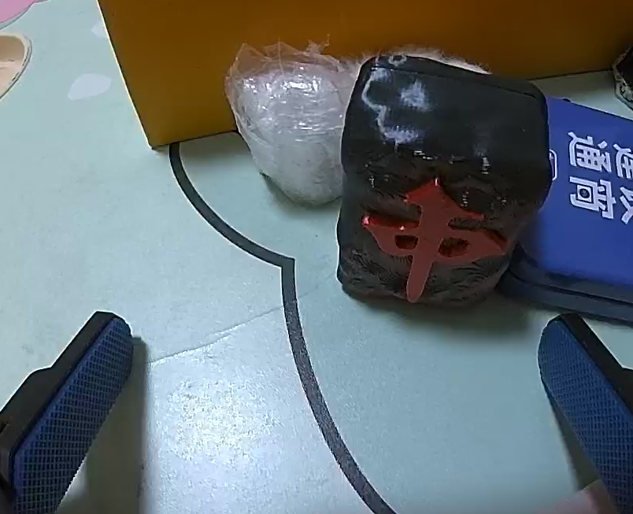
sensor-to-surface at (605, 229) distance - 4.2 in.
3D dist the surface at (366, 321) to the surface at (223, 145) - 2.9 in.
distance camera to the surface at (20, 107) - 6.5 in.
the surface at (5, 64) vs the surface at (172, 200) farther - The surface at (5, 64).
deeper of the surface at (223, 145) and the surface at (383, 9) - The surface at (223, 145).
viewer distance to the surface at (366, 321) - 4.7 in.
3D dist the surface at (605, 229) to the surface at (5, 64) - 10.0 in.
